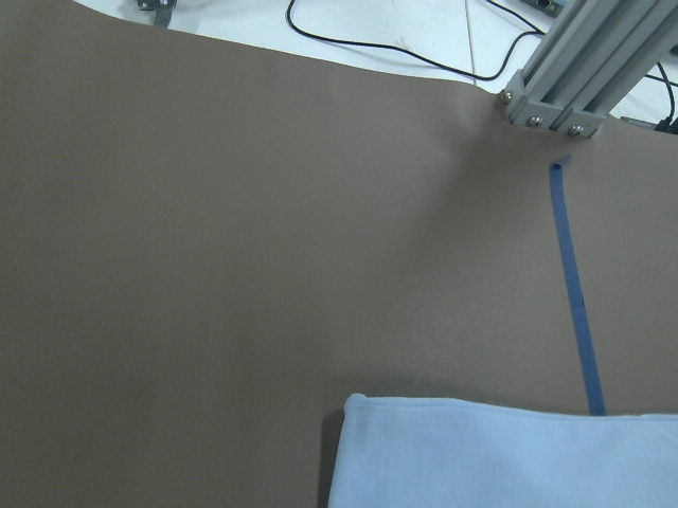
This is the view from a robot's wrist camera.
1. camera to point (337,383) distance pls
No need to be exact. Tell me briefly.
246 mm.
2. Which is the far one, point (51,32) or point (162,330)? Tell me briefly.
Point (51,32), I'd say.
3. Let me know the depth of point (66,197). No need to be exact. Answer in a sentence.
Its depth is about 260 mm.
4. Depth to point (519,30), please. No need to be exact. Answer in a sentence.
Its depth is about 597 mm.
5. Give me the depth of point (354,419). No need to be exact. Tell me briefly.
Estimated at 235 mm.
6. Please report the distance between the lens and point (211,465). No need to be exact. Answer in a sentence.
I'd estimate 218 mm.
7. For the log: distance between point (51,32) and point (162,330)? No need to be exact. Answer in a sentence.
The distance is about 213 mm.
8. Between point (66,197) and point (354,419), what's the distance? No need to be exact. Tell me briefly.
About 189 mm, straight-line.
